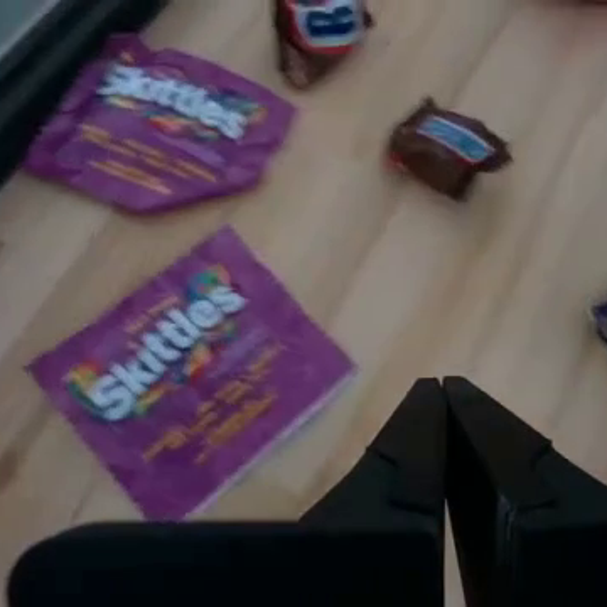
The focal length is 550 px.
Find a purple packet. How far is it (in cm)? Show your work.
Location: (161, 137)
Opposite edges: (65, 96), (262, 172)
Apparent size = √((262 - 65)² + (172 - 96)²) = 211 px
True size ≈ 7.9 cm
Distance = focal length × true size / apparent size = 550 × 7.9 / 211 = 20.6 cm
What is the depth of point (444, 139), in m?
0.206
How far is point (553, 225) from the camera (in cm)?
22.6
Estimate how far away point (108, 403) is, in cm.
18.0
